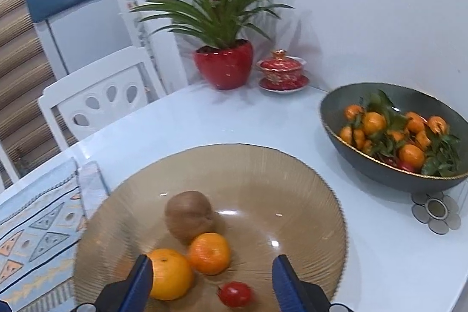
(1) After an up-down flip of the picture, where would the red cherry tomato seen at (235, 294) sit relative to the white round worktop seen at (402, 255): left or right?
Solution: left
(2) If I want to set a napkin beside the white round worktop seen at (402, 255) on the side away from the brown kiwi seen at (188, 215), which side of the white round worktop seen at (402, 255) is that in the image, left or right?
Solution: right
